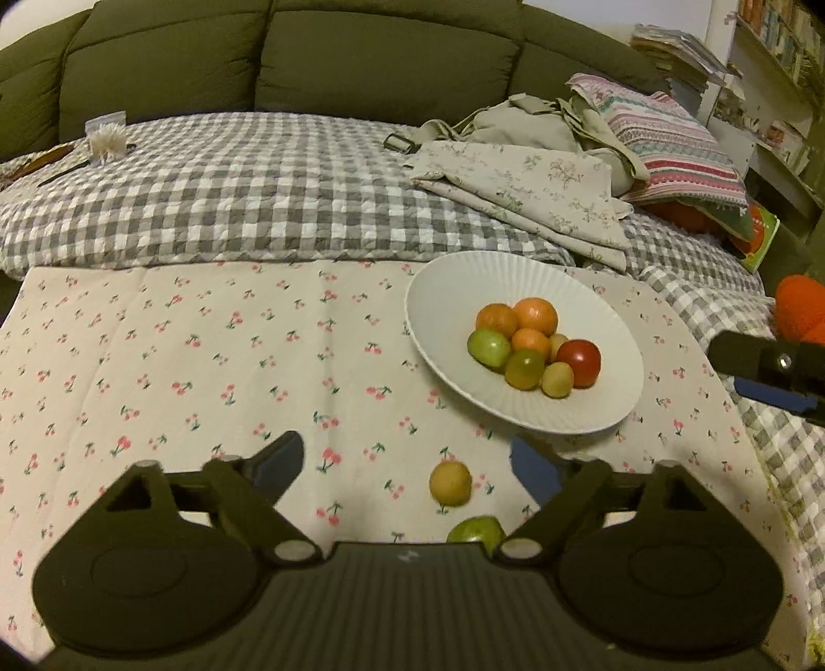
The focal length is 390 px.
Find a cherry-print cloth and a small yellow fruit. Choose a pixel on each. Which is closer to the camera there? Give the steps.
Cherry-print cloth: at (181, 366), depth ≈ 26.3 cm
Small yellow fruit: at (451, 481), depth ≈ 21.5 cm
Depths: 21.5 < 26.3
Answer: small yellow fruit
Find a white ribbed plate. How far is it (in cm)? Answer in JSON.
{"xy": [448, 292], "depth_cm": 33.4}
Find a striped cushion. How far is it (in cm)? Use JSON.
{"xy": [689, 166], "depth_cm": 48.5}
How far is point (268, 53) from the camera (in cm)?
63.5
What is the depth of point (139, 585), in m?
0.042
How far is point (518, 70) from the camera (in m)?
0.715
